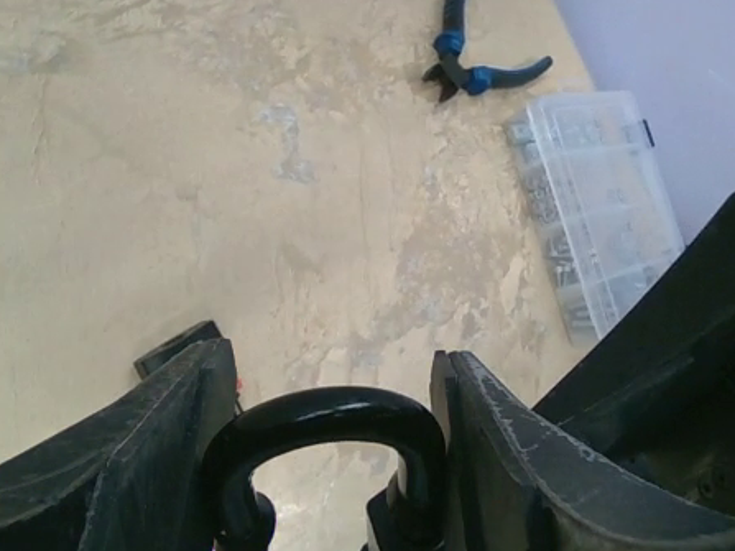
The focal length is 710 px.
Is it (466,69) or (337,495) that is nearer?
(337,495)

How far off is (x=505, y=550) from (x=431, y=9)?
0.547 m

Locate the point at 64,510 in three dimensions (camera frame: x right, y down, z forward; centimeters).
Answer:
(-2.9, 2.2, 6.8)

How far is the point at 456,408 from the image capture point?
0.118 m

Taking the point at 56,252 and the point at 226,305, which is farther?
the point at 226,305

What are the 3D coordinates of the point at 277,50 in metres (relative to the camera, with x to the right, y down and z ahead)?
(-0.061, -0.153, 0.473)

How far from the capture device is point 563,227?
549mm

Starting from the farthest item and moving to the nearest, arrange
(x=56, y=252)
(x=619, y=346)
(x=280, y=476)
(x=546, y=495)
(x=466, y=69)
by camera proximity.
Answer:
(x=466, y=69)
(x=280, y=476)
(x=56, y=252)
(x=619, y=346)
(x=546, y=495)

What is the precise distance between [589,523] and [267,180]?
1.319 feet

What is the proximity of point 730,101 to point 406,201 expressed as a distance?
33.7 cm

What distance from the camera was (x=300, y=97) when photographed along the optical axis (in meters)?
0.475

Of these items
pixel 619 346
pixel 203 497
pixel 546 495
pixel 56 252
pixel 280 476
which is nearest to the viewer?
pixel 546 495

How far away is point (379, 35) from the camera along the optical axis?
0.528 m

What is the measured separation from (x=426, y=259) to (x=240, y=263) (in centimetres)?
14.3

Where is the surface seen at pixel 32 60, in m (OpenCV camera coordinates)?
(-0.183, -0.118, 0.380)

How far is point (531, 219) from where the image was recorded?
1.893 feet

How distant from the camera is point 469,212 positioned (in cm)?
54.0

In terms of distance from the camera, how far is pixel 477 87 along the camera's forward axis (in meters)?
0.554

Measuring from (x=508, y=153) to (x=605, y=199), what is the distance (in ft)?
0.286

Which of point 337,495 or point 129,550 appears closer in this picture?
point 129,550

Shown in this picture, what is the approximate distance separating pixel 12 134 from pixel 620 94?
481mm

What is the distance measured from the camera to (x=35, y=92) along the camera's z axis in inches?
14.84

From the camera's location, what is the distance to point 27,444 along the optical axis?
341 millimetres
